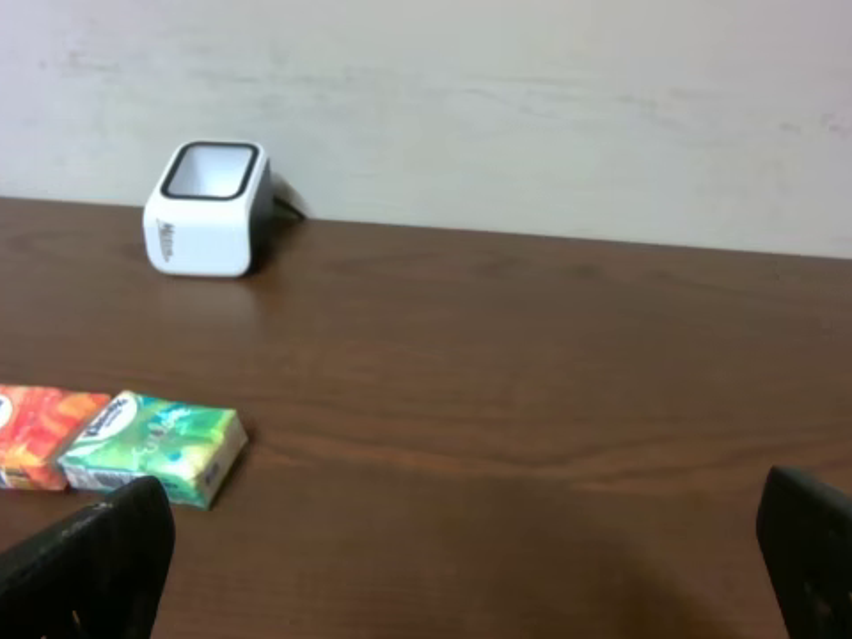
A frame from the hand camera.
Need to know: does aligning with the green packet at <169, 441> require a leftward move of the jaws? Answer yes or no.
Yes
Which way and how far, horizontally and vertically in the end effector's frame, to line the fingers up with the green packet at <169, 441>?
Shift 5.6 in left and 4.1 in down.
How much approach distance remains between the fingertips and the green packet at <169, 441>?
6.4 in or so.
